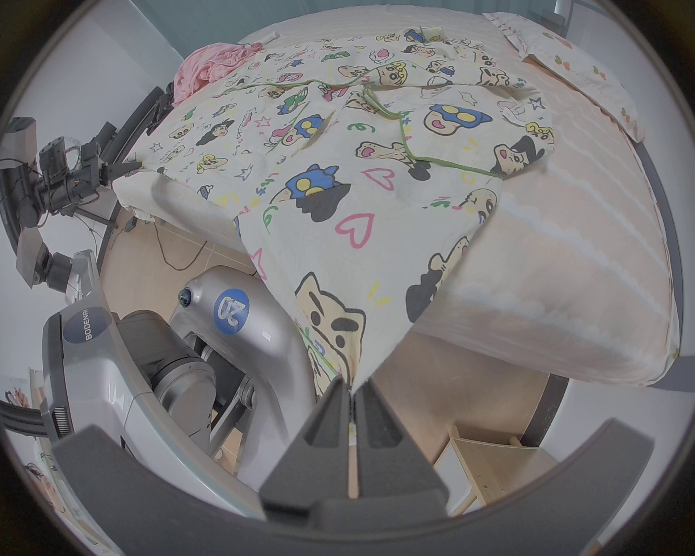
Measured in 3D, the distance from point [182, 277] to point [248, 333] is 747 mm.
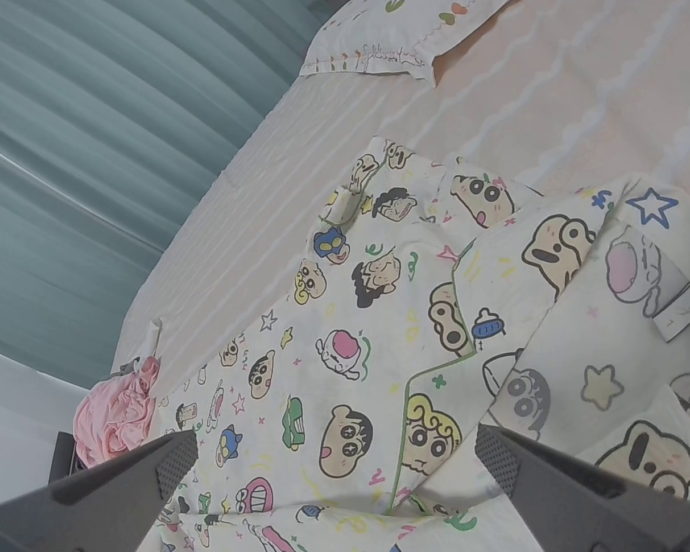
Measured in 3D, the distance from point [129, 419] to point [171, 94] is 1360 mm.
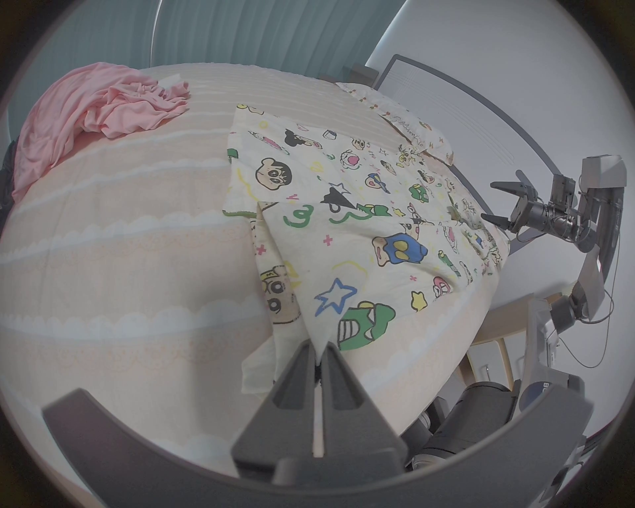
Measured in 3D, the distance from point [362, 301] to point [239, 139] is 223 mm.
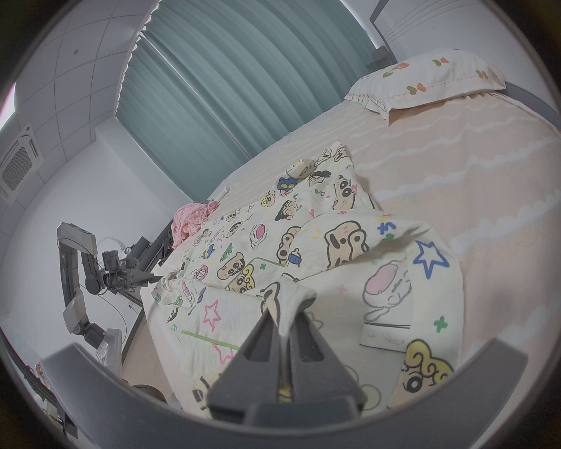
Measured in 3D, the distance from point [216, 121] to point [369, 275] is 1956 mm.
